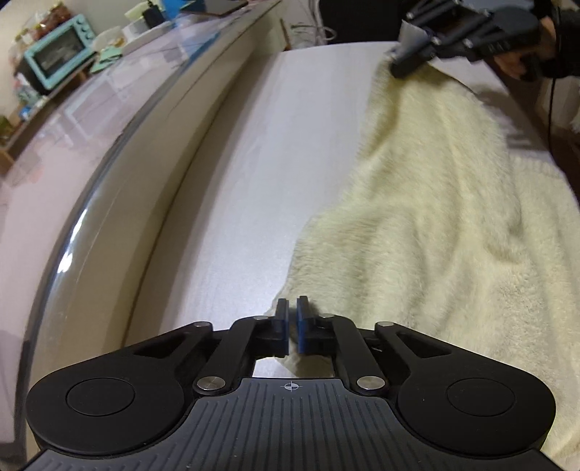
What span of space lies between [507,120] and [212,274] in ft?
1.055

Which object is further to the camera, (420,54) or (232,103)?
(232,103)

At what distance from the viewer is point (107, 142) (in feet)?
0.543

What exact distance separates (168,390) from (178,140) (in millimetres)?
240

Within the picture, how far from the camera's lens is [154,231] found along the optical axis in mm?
220

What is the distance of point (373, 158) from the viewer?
7.36 inches

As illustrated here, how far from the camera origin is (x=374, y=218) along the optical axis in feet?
0.541

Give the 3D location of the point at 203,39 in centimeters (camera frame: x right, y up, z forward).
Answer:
(-11.5, 26.4, 27.3)

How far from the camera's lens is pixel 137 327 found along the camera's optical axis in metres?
0.182

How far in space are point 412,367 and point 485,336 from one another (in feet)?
0.290

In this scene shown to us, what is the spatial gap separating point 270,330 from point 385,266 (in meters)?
0.078

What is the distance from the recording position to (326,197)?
19.9 centimetres

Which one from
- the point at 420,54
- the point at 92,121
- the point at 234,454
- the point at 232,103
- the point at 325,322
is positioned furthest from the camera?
the point at 232,103

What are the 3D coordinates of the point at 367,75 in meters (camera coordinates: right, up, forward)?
(0.094, 0.203, 0.282)

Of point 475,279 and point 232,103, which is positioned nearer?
point 475,279

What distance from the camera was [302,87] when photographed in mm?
296

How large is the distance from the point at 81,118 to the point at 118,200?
0.234 meters

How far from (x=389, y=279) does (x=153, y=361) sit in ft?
0.406

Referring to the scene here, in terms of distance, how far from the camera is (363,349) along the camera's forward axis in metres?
0.078

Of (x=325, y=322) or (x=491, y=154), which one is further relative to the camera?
(x=491, y=154)

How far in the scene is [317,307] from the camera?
149 millimetres

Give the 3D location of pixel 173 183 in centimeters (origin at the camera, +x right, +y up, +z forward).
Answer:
(-11.3, 5.4, 24.1)

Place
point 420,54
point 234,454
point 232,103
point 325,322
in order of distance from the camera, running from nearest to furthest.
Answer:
point 234,454, point 325,322, point 420,54, point 232,103
